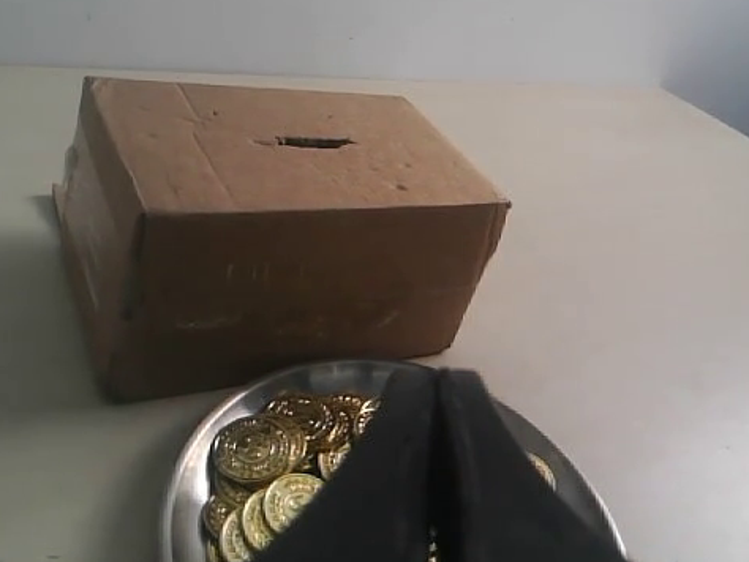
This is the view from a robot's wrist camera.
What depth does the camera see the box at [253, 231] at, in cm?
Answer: The depth of the box at [253, 231] is 33.8 centimetres.
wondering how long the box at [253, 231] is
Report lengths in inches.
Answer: Taking its longest dimension, the box at [253, 231] measures about 8.9 inches.
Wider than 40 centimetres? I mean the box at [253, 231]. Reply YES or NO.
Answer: NO
